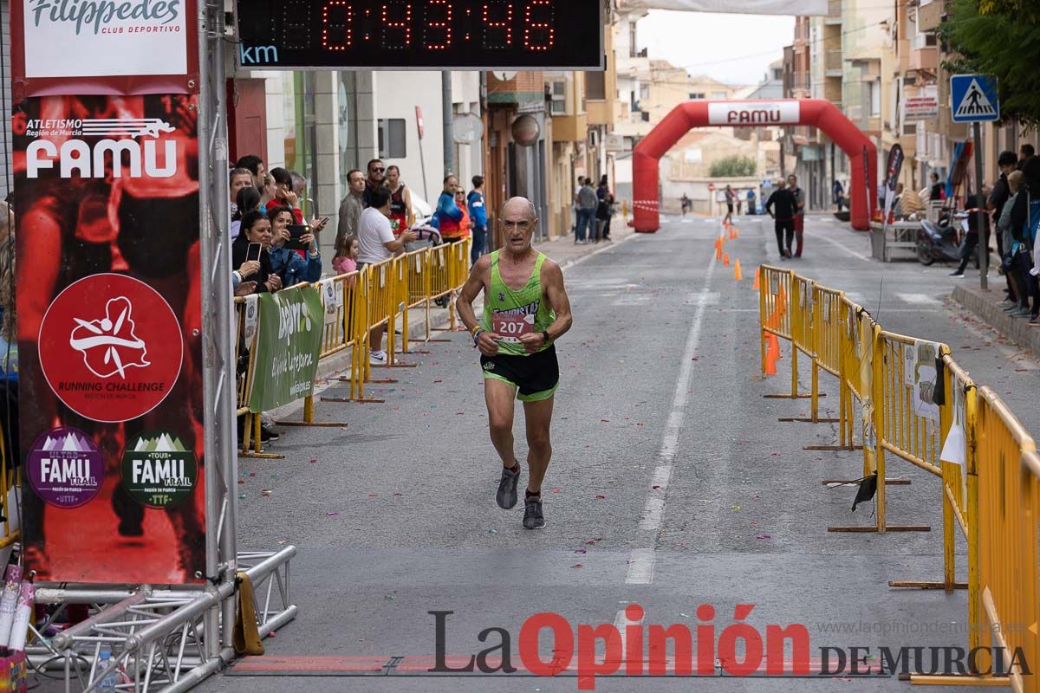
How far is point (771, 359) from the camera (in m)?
16.094
